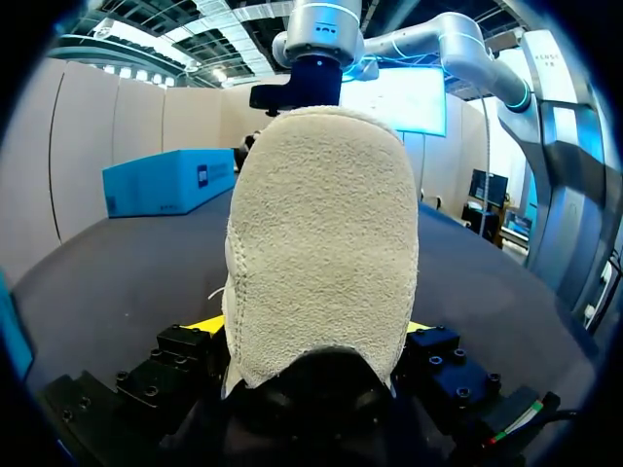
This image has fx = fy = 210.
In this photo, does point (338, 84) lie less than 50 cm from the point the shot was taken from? Yep.
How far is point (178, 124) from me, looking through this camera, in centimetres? 185.8
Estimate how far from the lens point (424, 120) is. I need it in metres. 1.334
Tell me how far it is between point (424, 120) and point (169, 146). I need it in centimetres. 273.4
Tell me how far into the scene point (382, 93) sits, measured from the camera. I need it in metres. 1.482
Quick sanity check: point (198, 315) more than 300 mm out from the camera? Nope.
